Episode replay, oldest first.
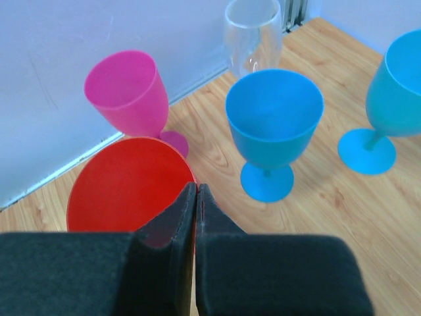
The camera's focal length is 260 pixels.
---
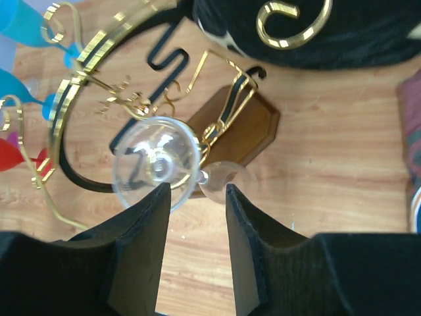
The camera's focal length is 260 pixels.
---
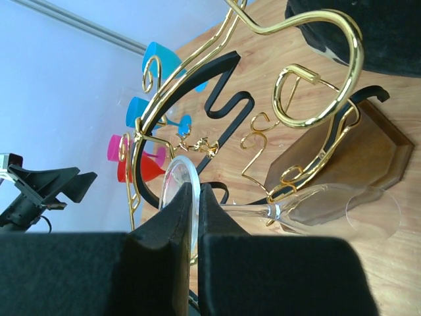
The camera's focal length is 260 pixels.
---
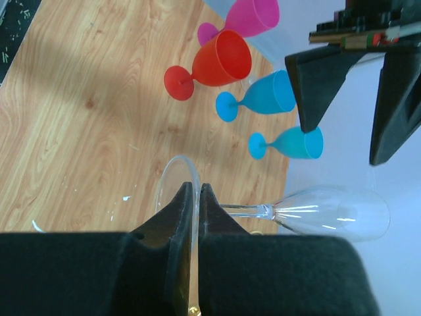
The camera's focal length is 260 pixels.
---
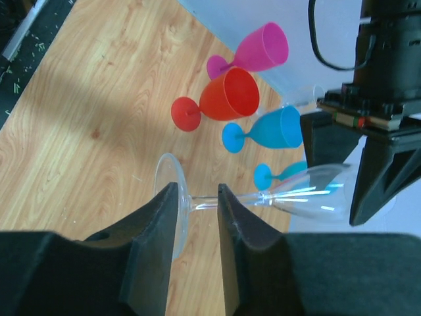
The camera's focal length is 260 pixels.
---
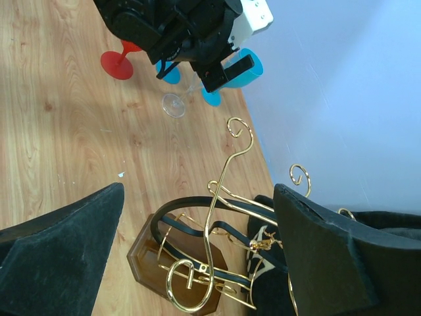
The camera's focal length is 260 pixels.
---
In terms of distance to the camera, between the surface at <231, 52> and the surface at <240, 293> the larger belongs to the surface at <240, 293>.
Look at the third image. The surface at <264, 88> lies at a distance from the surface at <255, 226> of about two hundred seventy-seven millimetres.
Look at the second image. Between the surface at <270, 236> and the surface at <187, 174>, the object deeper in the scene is the surface at <187, 174>.
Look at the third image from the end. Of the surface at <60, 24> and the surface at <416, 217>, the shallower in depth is the surface at <60, 24>.
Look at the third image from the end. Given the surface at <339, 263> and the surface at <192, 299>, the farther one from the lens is the surface at <192, 299>.
